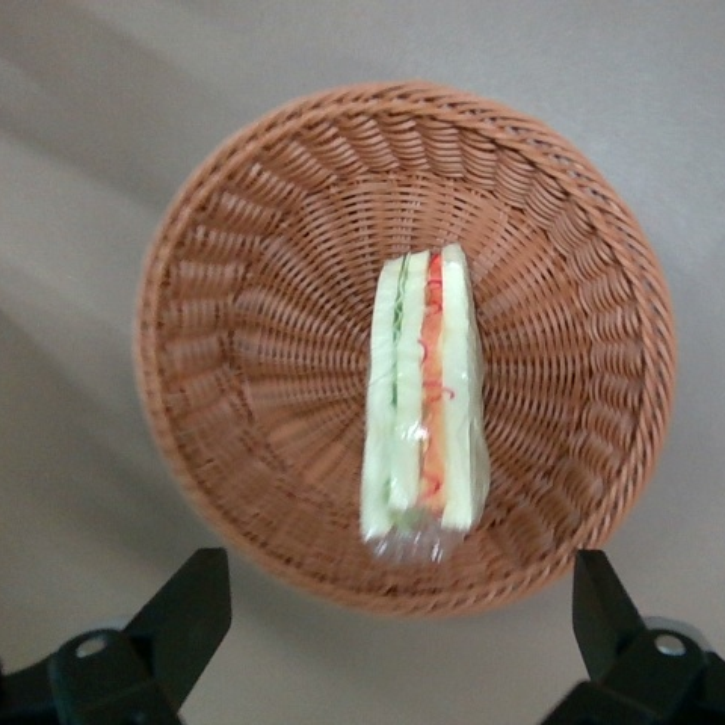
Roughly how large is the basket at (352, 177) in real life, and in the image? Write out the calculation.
Actual size: about 28.7 cm
Edge pixels: (156, 241), (654, 455)
Size in pixels = sqrt((654 - 156)^2 + (455 - 241)^2) = 542 px
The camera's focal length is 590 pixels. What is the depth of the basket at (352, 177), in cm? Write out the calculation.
Depth = focal length * actual size / size in pixels = 590 * 28.7 / 542 = 31.2 cm
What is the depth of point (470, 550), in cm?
35.8
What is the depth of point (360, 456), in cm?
37.2
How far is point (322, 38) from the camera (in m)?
0.325
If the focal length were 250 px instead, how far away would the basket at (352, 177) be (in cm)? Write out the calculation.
Depth = focal length * actual size / size in pixels = 250 * 28.7 / 542 = 13.2 cm
